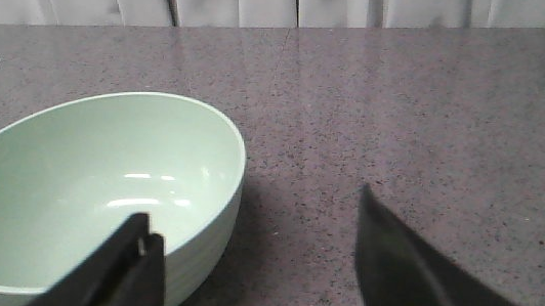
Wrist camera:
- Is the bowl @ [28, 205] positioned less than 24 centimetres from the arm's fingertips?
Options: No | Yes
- No
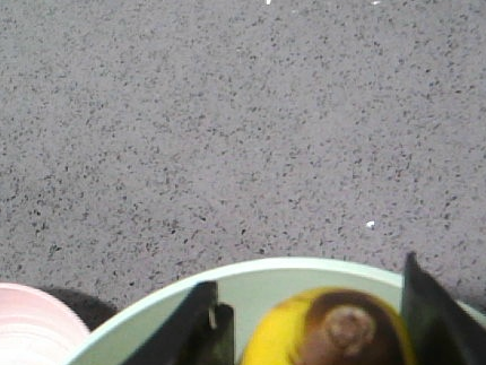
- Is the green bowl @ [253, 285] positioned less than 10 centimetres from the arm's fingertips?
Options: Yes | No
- Yes
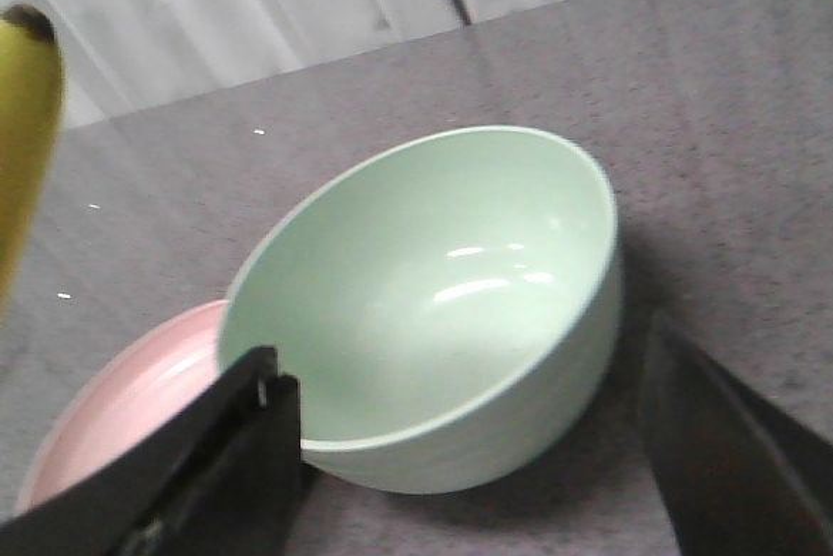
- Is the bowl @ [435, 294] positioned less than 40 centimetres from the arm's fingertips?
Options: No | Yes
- Yes
